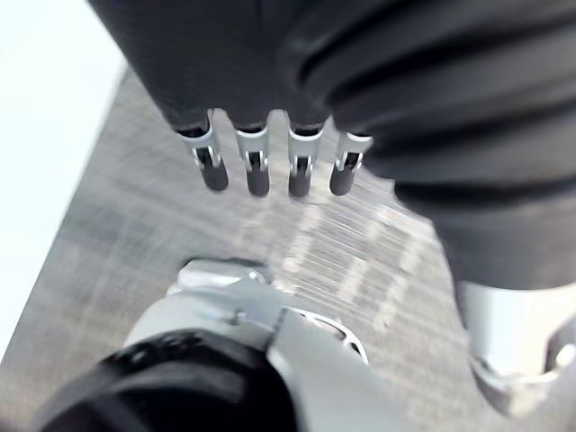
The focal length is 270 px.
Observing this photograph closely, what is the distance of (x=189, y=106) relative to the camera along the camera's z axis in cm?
8.7

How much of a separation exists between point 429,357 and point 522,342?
2.447ft

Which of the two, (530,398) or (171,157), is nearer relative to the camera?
(530,398)

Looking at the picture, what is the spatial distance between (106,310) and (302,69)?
2.357ft

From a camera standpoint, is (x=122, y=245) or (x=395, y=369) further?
(x=395, y=369)

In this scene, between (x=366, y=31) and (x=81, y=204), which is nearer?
(x=366, y=31)

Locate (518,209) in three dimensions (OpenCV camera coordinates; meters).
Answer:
(0.051, -0.003, 0.064)

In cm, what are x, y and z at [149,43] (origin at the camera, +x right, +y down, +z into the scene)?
(-3.6, -4.3, 6.5)

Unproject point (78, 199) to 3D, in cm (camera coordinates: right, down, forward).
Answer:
(-47.3, -5.1, 58.3)

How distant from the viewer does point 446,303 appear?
2.397 ft

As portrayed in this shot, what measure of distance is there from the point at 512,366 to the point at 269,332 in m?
0.149

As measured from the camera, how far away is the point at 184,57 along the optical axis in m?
0.069

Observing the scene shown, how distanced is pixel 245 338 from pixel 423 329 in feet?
2.178

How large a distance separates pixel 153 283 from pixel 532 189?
68.1 centimetres

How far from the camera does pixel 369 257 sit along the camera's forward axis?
2.284 feet

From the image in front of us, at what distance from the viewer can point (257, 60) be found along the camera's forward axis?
6.9 centimetres

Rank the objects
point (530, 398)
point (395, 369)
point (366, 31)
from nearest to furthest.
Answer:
point (366, 31) → point (530, 398) → point (395, 369)

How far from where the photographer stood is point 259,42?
6.3 cm

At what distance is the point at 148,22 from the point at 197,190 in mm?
603

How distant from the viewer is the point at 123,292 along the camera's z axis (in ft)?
1.975

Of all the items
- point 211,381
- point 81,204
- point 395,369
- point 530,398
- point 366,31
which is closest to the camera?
point 366,31

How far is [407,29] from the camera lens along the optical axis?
0.159 feet

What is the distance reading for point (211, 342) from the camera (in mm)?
197
